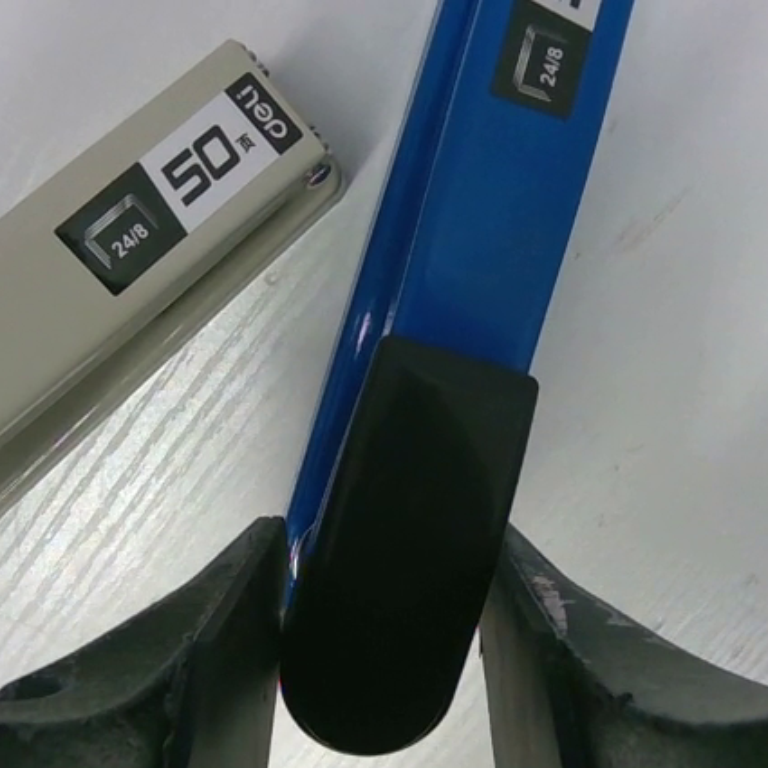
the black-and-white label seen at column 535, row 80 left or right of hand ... Right
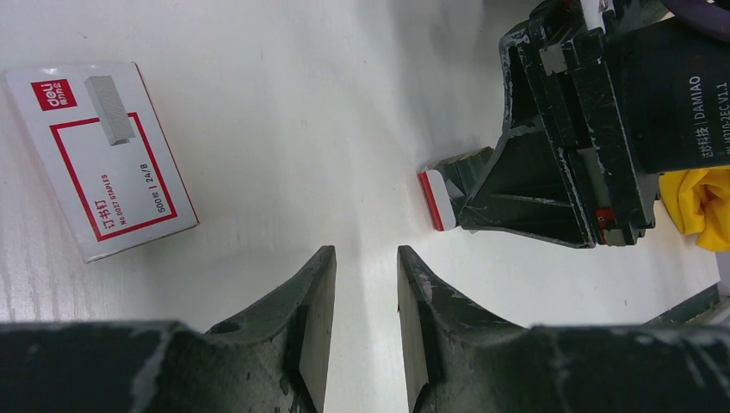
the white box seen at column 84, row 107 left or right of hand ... Left
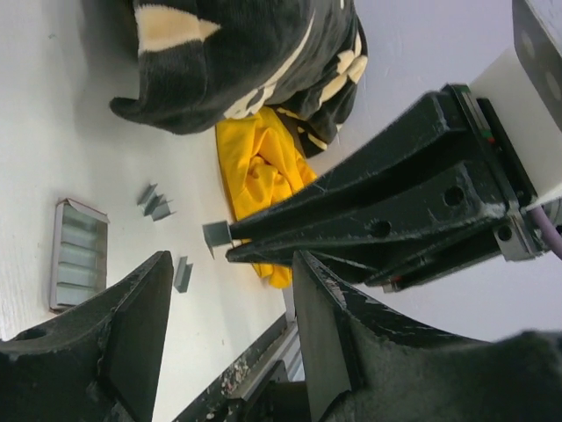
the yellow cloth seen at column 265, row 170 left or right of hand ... Right
